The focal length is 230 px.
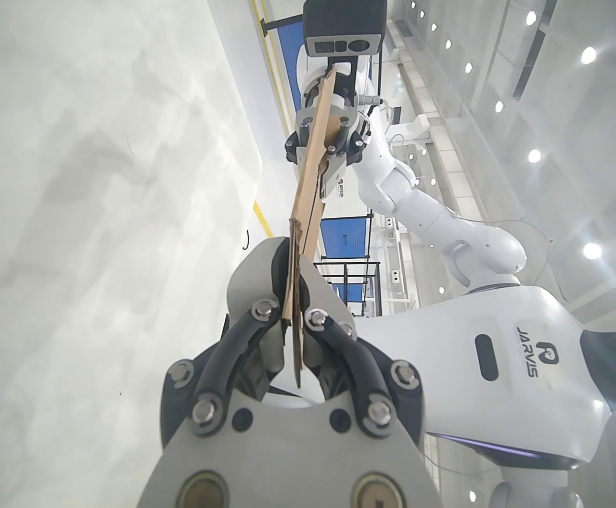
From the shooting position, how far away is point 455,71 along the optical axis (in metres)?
4.51

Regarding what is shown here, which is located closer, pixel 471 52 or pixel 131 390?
pixel 131 390

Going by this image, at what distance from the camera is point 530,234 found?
3.42 m

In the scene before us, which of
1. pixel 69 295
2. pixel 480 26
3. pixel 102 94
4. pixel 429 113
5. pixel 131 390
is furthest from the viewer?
pixel 429 113

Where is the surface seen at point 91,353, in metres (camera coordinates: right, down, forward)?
(-0.187, 0.088, 0.201)

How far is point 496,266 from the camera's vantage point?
0.47m

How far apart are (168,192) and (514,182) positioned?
525.4 cm

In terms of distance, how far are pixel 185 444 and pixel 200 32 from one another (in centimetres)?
53.4

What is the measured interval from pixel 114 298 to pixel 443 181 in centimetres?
615.5

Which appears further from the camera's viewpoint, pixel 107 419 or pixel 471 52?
pixel 471 52

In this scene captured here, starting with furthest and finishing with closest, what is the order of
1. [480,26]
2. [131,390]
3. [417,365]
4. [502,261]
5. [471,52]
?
[471,52], [480,26], [502,261], [417,365], [131,390]

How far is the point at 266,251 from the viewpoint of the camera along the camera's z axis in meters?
0.12

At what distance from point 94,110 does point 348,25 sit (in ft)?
0.79

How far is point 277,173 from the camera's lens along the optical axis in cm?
270.0

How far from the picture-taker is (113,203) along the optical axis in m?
0.23

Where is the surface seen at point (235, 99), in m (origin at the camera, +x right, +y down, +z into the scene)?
(-0.127, -0.343, 0.487)

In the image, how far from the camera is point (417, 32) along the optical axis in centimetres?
524.9

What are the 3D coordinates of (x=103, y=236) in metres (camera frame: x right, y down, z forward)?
(-0.185, -0.021, 0.216)

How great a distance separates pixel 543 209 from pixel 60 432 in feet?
16.60

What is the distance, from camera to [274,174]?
2570mm

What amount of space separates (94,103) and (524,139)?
17.200 ft

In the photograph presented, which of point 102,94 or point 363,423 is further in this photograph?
point 102,94

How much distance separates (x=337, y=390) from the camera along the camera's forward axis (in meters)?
0.08
